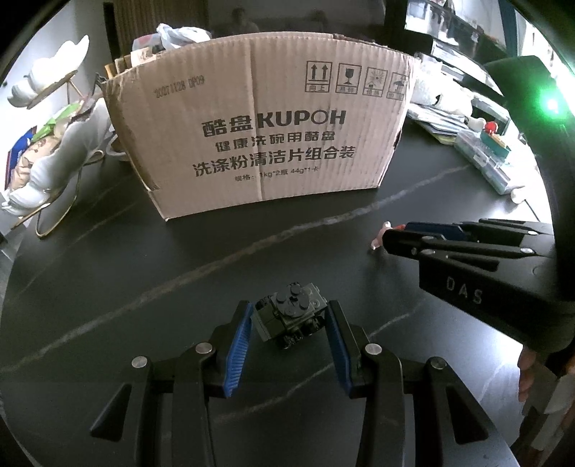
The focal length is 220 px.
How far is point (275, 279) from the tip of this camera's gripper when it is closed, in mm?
42

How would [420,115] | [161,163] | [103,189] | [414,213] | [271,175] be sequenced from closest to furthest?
[161,163], [271,175], [414,213], [103,189], [420,115]

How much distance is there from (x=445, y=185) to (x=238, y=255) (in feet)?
0.912

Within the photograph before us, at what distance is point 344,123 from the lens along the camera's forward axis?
0.479 feet

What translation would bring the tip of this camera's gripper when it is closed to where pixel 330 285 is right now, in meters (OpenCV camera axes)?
(0.033, -0.007, 0.036)

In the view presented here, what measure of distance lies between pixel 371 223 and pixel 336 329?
14.0 cm

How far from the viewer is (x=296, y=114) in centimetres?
13.5

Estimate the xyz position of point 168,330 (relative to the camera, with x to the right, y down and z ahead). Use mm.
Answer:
(-92, 62, 145)

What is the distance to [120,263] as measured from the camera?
0.175 m

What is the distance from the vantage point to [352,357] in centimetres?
6.8

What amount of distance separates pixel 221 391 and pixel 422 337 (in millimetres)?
151

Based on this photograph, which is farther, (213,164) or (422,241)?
(213,164)

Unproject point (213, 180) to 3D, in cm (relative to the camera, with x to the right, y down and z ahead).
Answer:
(-6.2, -5.8, 17.2)

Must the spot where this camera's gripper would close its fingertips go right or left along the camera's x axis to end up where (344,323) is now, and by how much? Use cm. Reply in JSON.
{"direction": "right", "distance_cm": 2.4}

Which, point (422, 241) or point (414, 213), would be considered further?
point (414, 213)

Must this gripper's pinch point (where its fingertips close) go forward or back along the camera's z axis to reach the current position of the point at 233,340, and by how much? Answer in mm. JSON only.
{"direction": "back", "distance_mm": 52}

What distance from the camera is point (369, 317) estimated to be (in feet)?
0.499

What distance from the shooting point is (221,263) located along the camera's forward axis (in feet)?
0.578

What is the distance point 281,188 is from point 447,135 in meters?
0.381

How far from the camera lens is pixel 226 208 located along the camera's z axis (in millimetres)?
209

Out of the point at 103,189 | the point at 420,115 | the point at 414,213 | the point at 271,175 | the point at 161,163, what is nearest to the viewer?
the point at 161,163

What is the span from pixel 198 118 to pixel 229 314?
0.140m

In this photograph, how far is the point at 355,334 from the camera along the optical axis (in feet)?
0.272

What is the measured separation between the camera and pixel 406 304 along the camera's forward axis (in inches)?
6.14

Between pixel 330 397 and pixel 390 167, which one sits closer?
pixel 330 397

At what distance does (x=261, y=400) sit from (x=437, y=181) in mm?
316

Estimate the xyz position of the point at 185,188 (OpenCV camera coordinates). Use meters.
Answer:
(-0.088, -0.053, 0.172)
